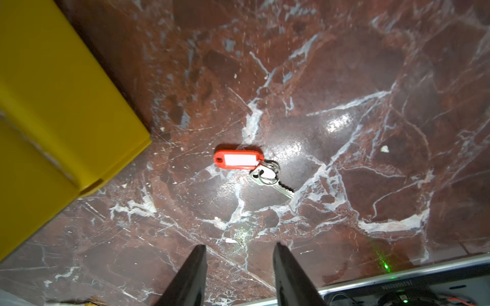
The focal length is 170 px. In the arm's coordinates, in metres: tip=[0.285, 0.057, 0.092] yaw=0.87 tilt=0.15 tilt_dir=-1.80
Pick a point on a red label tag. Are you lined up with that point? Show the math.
Red label tag: at (246, 164)
Going straight down, the gripper lands at: (252, 163)
Gap right in the image ≈ -0.006 m
Gap up in the image ≈ -0.001 m
Image right, in the arm's axes = (cos(yaw), sin(yaw)) = (cos(0.87), sin(0.87)) = (0.645, 0.764)
Image up, in the arm's axes = (-sin(yaw), cos(yaw)) = (-0.764, 0.645)
Move = gap right · image right + gap up · image up = -0.006 · (0.645, 0.764) + (-0.001) · (-0.764, 0.645) = (-0.003, -0.005) m
Target = tip + move = (0.285, 0.057) + (-0.003, -0.005) = (0.282, 0.052) m
Length of the move = √((-0.003)² + (-0.005)²) = 0.006 m
Lined up (within 0.02 m)? 0.006 < 0.02, so yes
